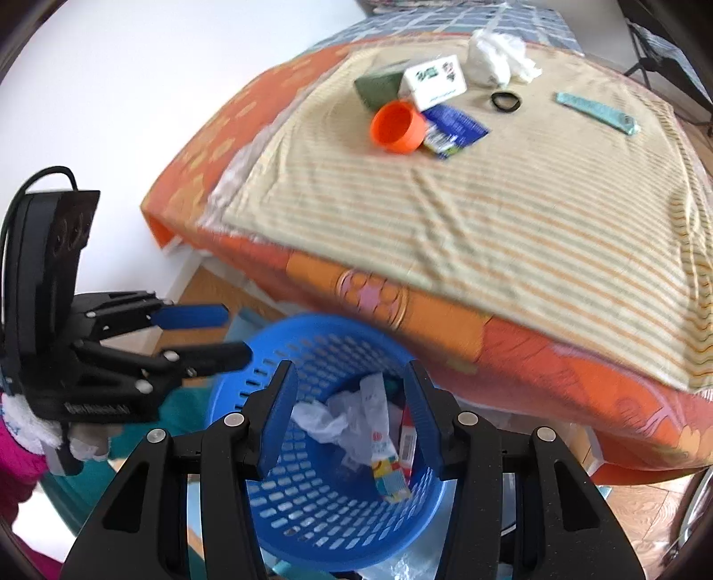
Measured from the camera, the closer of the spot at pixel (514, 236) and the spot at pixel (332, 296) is the spot at pixel (514, 236).
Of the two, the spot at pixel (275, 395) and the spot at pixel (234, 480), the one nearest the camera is the spot at pixel (234, 480).
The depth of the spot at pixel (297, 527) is 214 mm.
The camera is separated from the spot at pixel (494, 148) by 183 mm.
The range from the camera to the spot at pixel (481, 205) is 171 mm.
